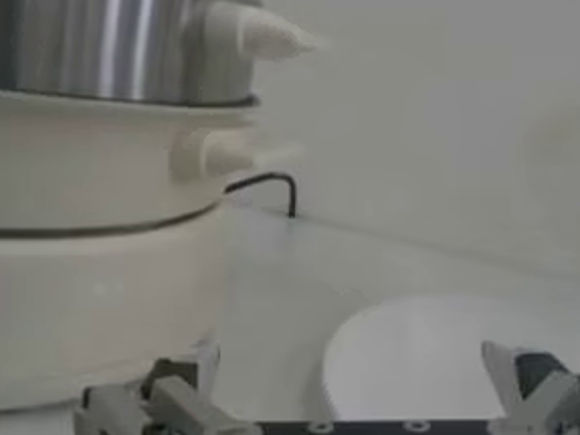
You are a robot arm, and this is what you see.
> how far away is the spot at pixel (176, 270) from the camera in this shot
33.7 cm
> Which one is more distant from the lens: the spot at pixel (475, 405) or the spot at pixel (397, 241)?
the spot at pixel (397, 241)
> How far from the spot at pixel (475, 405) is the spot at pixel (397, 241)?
33.6 cm
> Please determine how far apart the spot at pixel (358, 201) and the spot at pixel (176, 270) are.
40.1 cm
